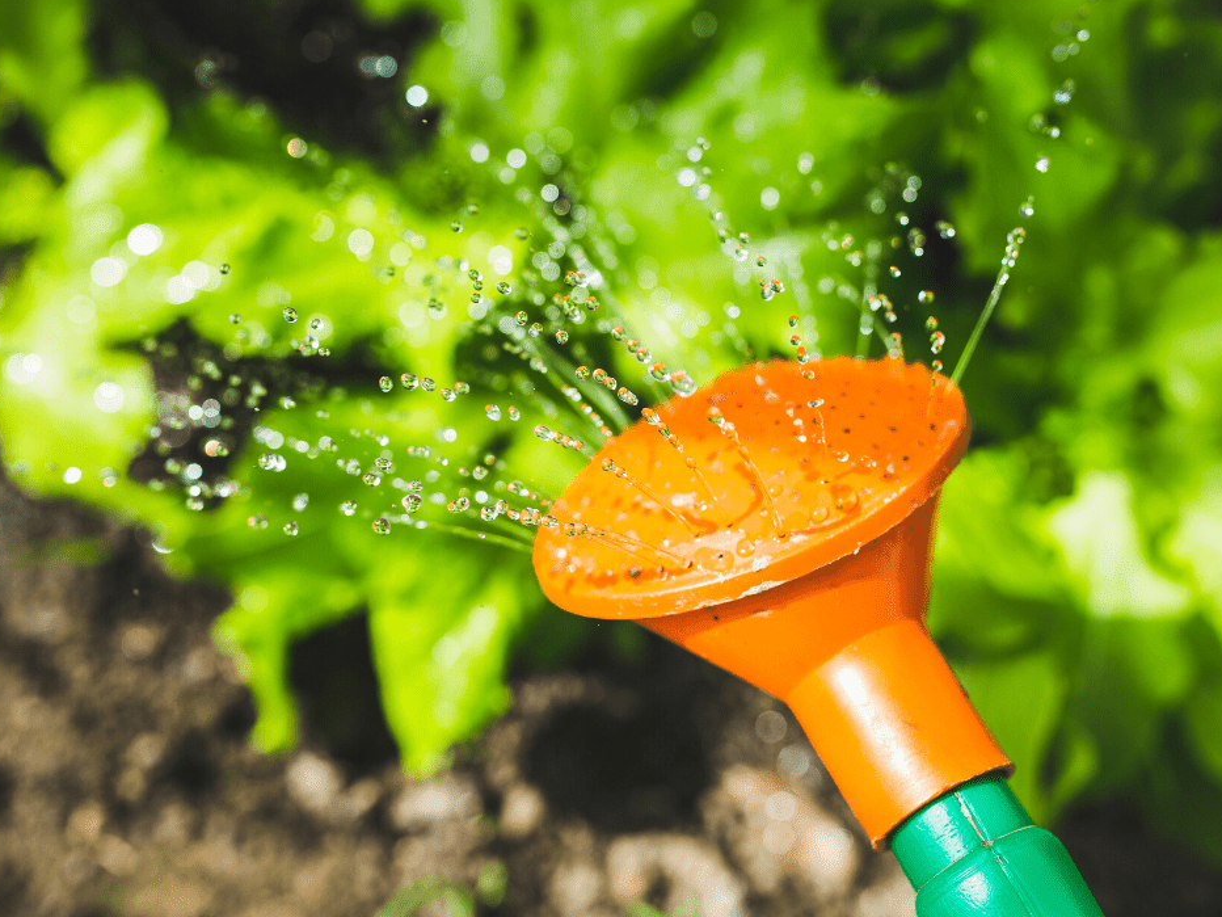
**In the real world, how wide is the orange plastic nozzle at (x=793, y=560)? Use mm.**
90 mm

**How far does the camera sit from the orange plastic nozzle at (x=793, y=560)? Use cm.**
19.3 cm

